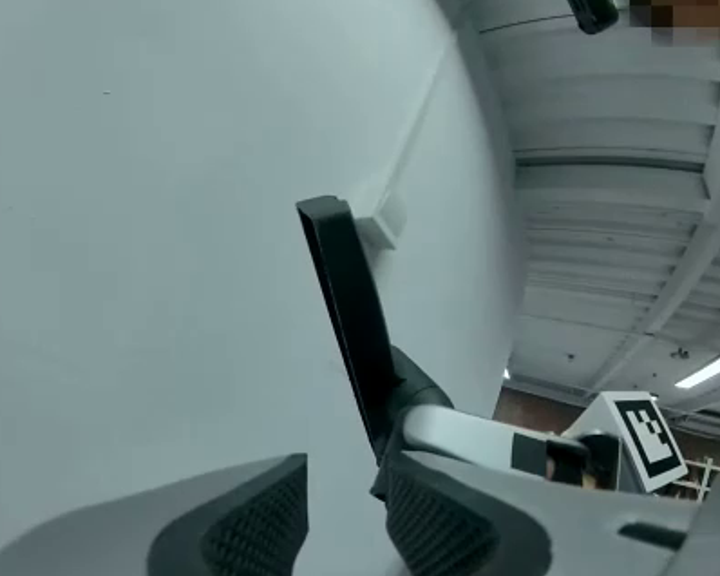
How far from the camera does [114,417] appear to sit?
0.193 metres

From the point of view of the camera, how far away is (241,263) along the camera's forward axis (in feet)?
0.993

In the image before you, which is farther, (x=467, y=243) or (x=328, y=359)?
(x=467, y=243)

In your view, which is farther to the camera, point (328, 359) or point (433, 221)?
point (433, 221)

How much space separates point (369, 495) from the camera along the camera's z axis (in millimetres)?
566

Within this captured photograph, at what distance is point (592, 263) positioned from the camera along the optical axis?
74.10 inches

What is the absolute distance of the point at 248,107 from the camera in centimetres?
28.8

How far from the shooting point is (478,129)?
35.67 inches

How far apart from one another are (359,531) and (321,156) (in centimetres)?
84.2

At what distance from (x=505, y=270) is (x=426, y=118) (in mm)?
1050

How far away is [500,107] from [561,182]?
20.84 inches

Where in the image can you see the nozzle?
(351, 319)

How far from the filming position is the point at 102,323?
19.1 cm

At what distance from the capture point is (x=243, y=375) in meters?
0.309

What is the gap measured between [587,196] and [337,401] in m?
1.651

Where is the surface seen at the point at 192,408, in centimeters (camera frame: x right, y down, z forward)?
(-19.0, 13.2, 25.8)

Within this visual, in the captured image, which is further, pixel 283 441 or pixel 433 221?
pixel 433 221

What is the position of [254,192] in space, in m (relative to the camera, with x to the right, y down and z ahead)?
(-0.123, -0.115, 0.308)
